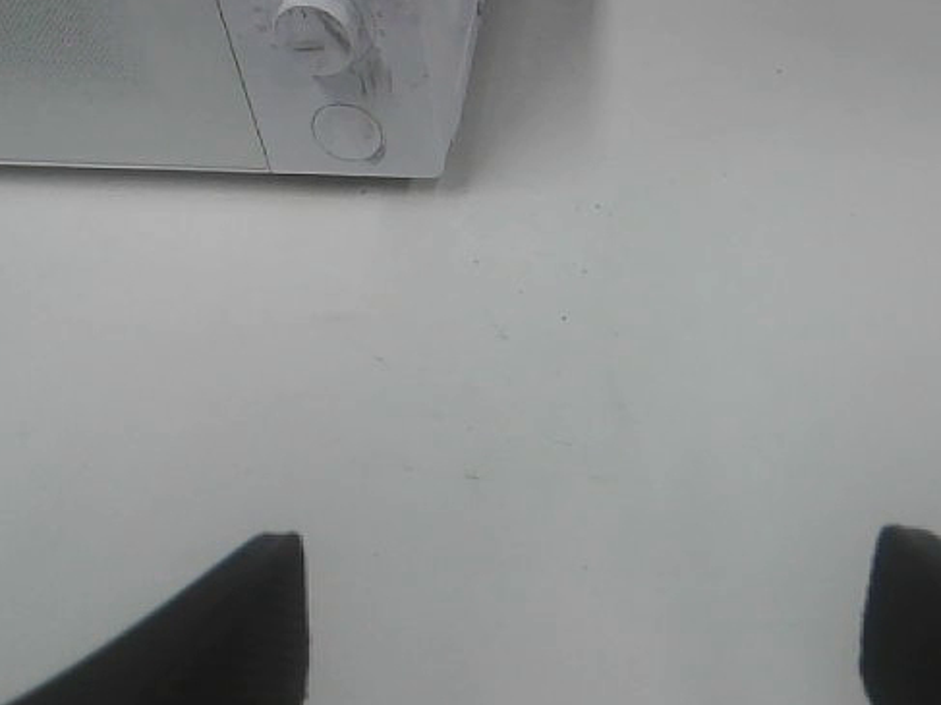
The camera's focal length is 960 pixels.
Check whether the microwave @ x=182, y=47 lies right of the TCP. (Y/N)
N
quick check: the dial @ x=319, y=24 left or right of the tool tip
left
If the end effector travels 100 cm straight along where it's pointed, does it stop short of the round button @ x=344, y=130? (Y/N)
N
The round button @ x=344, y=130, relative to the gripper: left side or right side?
left
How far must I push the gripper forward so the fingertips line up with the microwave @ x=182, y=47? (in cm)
around 38.7 cm
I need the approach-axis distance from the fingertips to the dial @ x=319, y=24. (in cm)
around 35.5 cm
